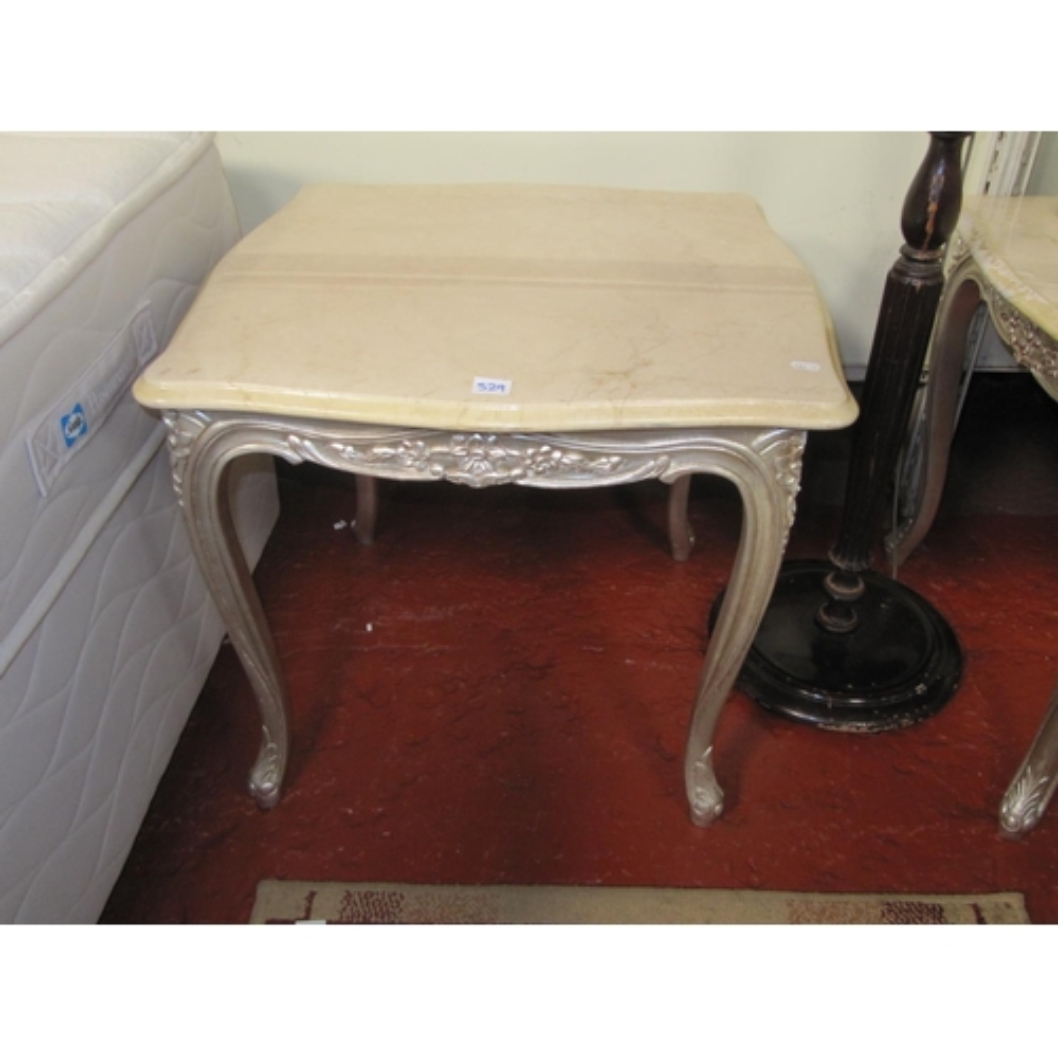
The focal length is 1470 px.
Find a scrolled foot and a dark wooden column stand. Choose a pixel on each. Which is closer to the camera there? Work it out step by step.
Scrolled foot: pixel (705, 792), depth ≈ 149.1 cm
Dark wooden column stand: pixel (841, 599), depth ≈ 165.9 cm
Compare the depths: 149.1 < 165.9
Closer to the camera: scrolled foot
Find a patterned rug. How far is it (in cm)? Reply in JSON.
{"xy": [612, 906], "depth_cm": 143.0}
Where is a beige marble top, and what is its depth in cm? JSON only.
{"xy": [511, 312], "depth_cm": 134.2}
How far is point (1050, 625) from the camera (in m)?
1.735
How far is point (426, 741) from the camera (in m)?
1.594
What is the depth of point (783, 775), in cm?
155.9
